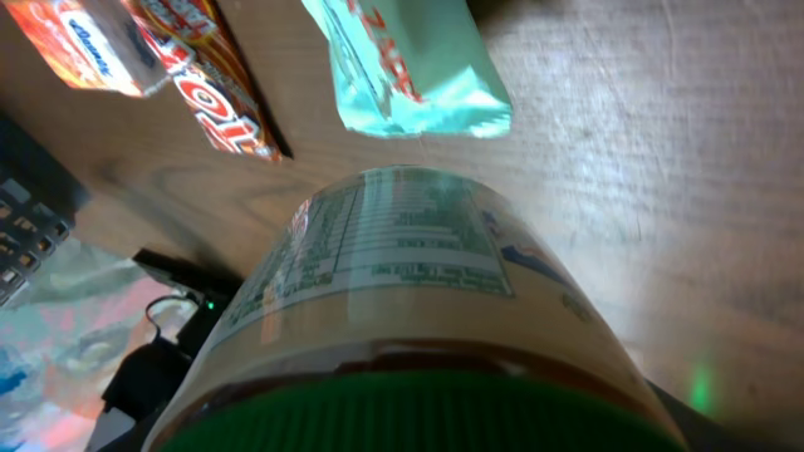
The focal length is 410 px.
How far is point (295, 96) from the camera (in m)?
0.211
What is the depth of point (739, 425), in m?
0.252
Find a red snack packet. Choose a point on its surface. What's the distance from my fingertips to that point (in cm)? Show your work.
Where the fingertips would meet: pixel (397, 373), depth: about 9.5 cm
Red snack packet: pixel (182, 25), depth: about 18.0 cm
Ahead = object depth - fingertip depth = 18.0 - 9.5 = 8.5 cm
Right of the fingertips: about -9.6 cm
Down from the fingertips: about -12.3 cm
Distance = sqrt(ahead^2 + right^2 + down^2) = sqrt(8.5^2 + (-9.6)^2 + (-12.3)^2) = 17.8 cm
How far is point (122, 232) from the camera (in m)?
0.592
